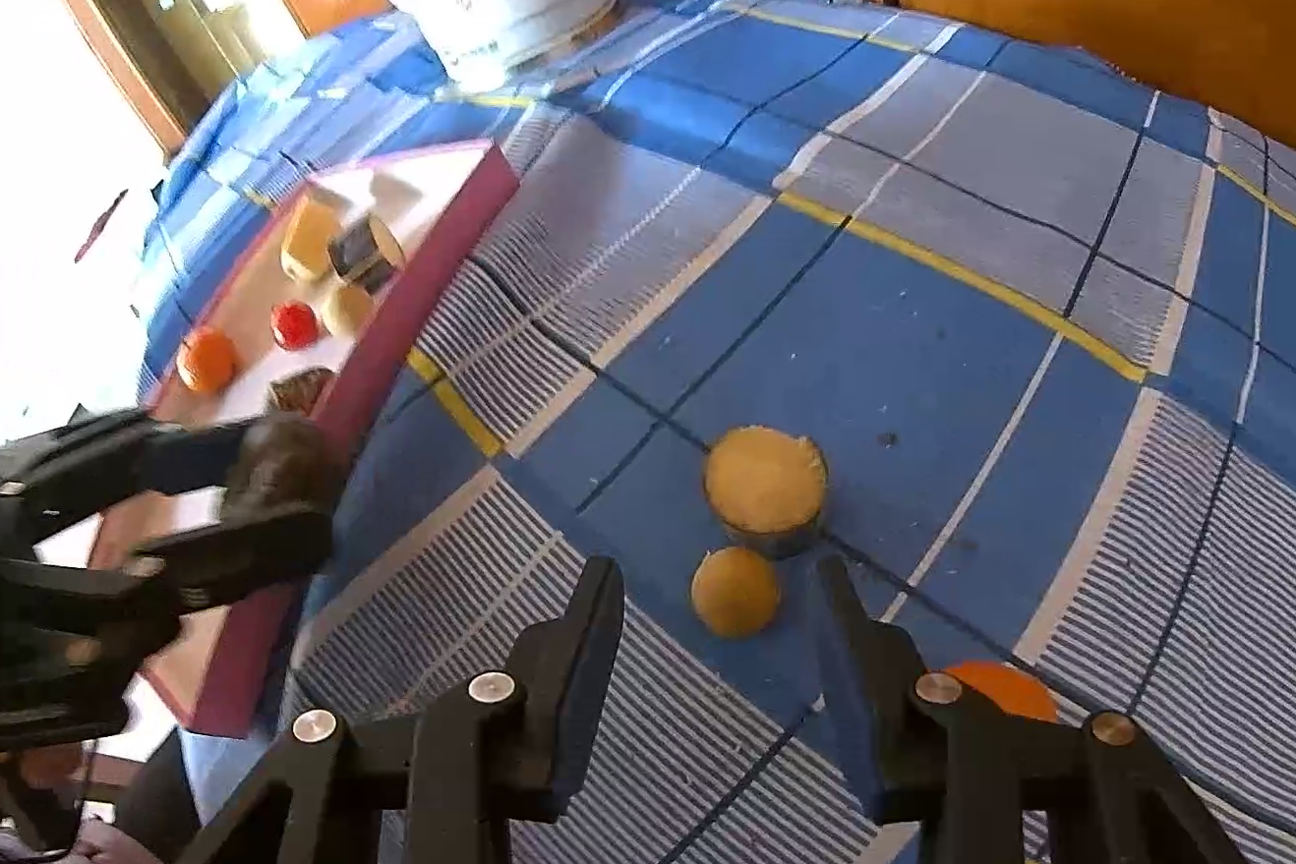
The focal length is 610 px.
### Select right or left: which way should the orange at (1018,694) move to be centred horizontally in this photo?
(a) right
(b) left
(b)

### Taking the orange at (1018,694) as the reference point, is the small yellow round fruit at (734,583) to the right or to the left in the picture?
(a) right
(b) left
(b)

### I'm curious, is the small yellow round fruit at (734,583) wider than 1 centimetre?
(a) Yes
(b) No
(a)

